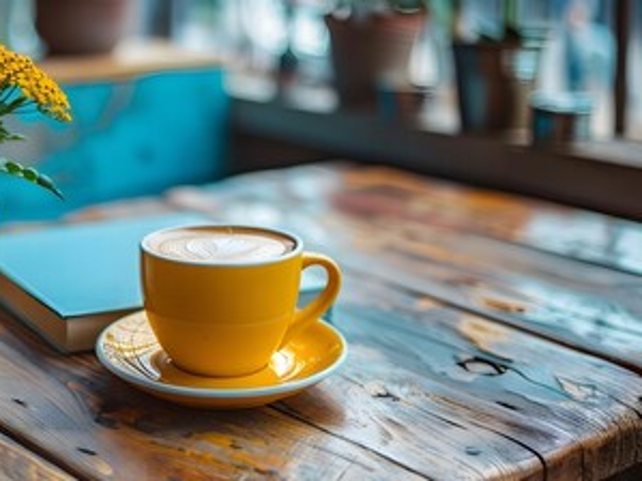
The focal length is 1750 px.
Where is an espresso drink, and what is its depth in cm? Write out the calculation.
Location: (220, 245)
Edges: (144, 243), (295, 245)
Size in pixels = √((295 − 144)² + (245 − 243)²) = 151 px
True size ≈ 9.3 cm
Distance from the camera = focal length × true size / size in pixels = 1750 × 9.3 / 151 = 107.8 cm
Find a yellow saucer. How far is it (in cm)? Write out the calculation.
Location: (217, 391)
Edges: (97, 357), (342, 361)
Size in pixels = √((342 − 97)² + (361 − 357)²) = 245 px
True size ≈ 15.2 cm
Distance from the camera = focal length × true size / size in pixels = 1750 × 15.2 / 245 = 108.6 cm
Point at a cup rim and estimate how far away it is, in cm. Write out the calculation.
Location: (232, 263)
Edges: (140, 243), (303, 245)
Size in pixels = √((303 − 140)² + (245 − 243)²) = 163 px
True size ≈ 9.9 cm
Distance from the camera = focal length × true size / size in pixels = 1750 × 9.9 / 163 = 106.3 cm
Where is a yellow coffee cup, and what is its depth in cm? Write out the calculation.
Location: (228, 295)
Edges: (144, 297), (338, 293)
Size in pixels = √((338 − 144)² + (297 − 293)²) = 194 px
True size ≈ 11.6 cm
Distance from the camera = focal length × true size / size in pixels = 1750 × 11.6 / 194 = 104.6 cm
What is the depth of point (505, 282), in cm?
128.7
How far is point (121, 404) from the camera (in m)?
1.056
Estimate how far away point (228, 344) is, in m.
1.046
